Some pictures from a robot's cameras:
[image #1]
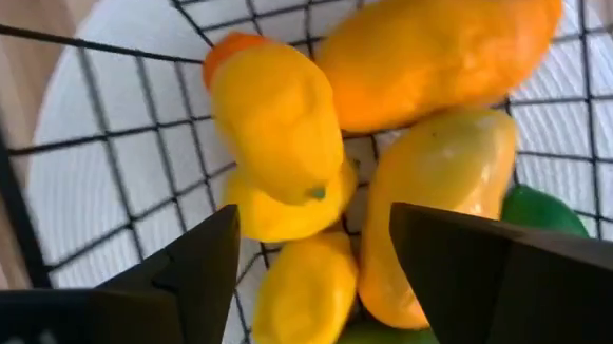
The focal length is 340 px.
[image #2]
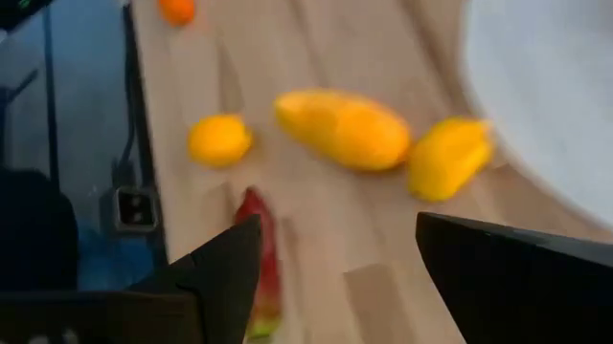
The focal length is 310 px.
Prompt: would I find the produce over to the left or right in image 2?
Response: right

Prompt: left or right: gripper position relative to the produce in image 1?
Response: left

